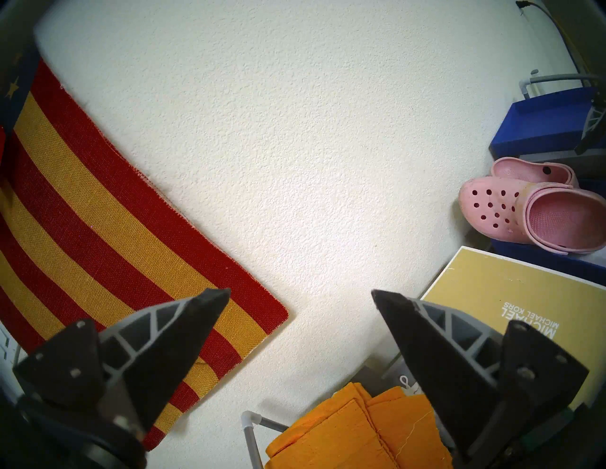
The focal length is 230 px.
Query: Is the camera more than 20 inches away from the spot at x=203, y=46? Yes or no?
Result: No.
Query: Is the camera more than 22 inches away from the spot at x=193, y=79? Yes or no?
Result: No.
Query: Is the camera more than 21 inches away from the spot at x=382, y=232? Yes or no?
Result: No.
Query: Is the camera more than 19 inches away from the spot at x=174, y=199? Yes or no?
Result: No.
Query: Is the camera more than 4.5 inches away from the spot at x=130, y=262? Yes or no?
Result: Yes.
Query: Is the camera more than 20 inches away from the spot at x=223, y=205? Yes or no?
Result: No.
